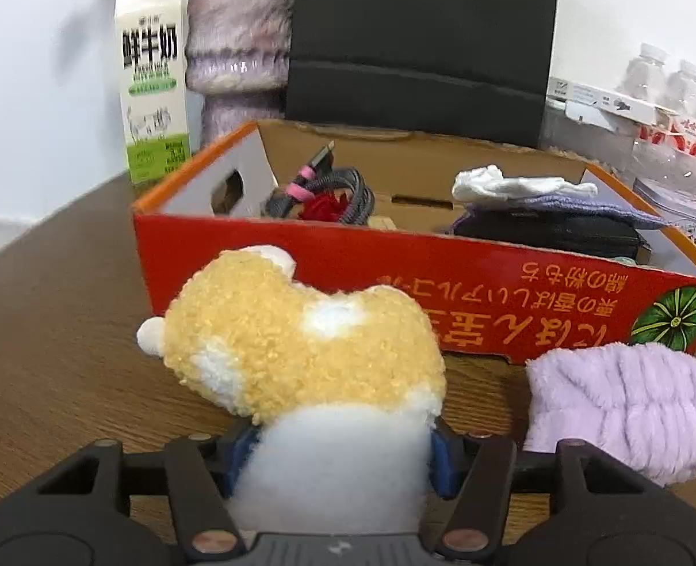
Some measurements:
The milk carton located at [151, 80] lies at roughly 37.8 centimeters from the camera.
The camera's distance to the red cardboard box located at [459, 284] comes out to 18.6 centimeters.
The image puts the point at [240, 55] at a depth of 38.4 centimeters.
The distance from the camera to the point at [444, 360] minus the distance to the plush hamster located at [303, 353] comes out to 9.5 centimeters.
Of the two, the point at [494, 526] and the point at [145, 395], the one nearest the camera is the point at [494, 526].
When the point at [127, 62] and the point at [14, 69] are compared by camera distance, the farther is the point at [14, 69].
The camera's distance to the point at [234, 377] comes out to 12.0 centimeters.
